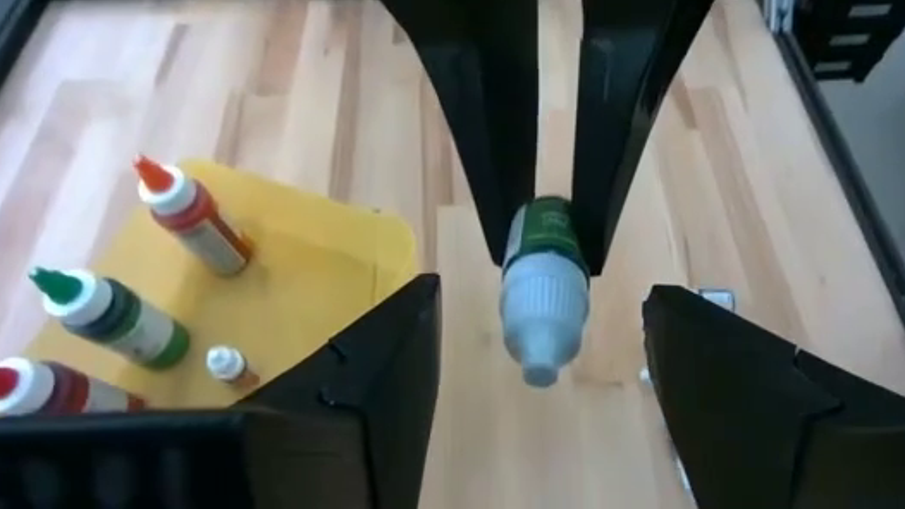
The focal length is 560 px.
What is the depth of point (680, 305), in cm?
9.1
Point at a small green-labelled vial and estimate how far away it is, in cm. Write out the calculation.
Pixel: (98, 308)
Edges: (95, 341), (122, 283)
Apparent size = √((122 − 95)² + (341 − 283)²) = 64 px
True size ≈ 3.4 cm
Distance from the camera = focal length × true size / apparent size = 560 × 3.4 / 64 = 29.8 cm
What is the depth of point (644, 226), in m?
0.421
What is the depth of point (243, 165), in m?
0.458
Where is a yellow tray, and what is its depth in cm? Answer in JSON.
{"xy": [334, 258], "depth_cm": 41.1}
